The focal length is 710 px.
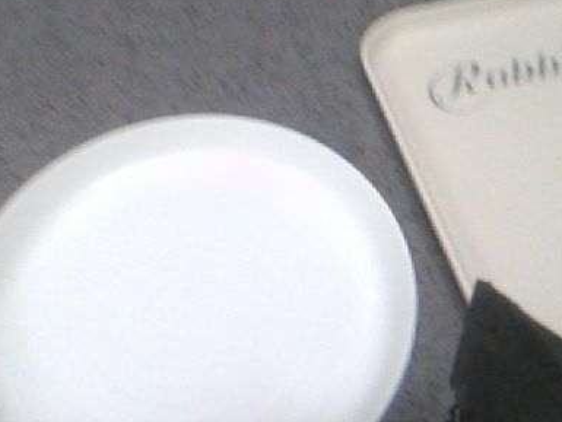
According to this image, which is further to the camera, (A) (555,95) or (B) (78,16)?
(B) (78,16)

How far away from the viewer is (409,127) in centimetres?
35.2

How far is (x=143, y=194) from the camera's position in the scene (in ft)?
1.107

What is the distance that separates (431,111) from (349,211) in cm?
7.9

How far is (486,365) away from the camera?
0.100 m

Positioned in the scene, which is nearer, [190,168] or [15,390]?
[15,390]

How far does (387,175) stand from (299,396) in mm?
114

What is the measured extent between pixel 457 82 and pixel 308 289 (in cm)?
14.0

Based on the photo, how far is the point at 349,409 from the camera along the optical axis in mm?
270

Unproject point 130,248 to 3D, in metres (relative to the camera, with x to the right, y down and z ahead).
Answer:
(-0.068, 0.017, 0.322)

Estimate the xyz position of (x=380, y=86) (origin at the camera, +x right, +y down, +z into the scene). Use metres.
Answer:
(0.050, -0.062, 0.362)

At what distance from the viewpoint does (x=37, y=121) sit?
0.371m

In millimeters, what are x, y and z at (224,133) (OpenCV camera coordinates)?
(-27, -37, 339)

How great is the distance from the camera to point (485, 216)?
1.055ft

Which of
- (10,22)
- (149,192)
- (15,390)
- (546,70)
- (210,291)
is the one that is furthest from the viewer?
(10,22)

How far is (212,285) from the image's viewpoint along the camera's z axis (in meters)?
0.309

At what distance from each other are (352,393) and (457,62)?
189 mm

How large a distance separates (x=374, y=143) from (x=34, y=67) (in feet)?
0.642

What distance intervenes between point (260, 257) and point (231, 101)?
98 millimetres

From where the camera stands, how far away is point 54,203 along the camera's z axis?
0.326 meters

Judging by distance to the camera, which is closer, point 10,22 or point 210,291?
point 210,291

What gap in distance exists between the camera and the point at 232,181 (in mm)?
338

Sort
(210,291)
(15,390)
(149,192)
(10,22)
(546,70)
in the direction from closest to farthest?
1. (15,390)
2. (210,291)
3. (149,192)
4. (546,70)
5. (10,22)
